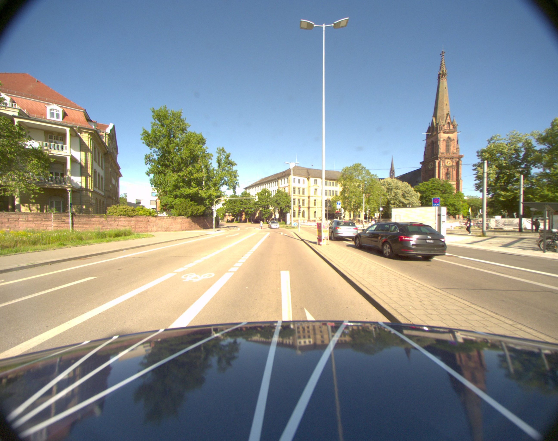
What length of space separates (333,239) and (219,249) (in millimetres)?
8045

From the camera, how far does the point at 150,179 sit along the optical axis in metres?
34.1

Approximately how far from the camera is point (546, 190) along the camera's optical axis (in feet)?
115

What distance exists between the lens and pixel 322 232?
34.5 ft

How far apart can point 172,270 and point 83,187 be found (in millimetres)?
34948

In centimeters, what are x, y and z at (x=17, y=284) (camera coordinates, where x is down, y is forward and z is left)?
(184, 583, 780)

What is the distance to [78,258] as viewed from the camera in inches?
360

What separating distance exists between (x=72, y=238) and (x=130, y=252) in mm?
5562

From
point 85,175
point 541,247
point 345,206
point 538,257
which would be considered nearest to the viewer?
point 538,257

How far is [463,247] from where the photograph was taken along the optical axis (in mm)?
11761

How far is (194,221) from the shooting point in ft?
108

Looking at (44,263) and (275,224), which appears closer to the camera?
(44,263)

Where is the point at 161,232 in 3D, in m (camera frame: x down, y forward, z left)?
(1.29, 27.24, 16.44)

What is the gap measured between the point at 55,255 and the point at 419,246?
16.2 meters

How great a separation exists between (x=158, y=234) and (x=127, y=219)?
4.24 metres

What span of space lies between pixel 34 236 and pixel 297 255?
1613 cm

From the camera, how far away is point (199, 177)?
104 feet

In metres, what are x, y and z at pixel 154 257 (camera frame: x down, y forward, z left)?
(1.74, 9.86, 6.31)

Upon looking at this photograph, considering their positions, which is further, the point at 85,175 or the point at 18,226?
the point at 85,175

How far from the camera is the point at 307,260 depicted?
26.7 ft

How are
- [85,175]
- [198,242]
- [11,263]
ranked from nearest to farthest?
[11,263], [198,242], [85,175]

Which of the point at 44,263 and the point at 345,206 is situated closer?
the point at 44,263

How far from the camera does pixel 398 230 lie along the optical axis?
7.42 m
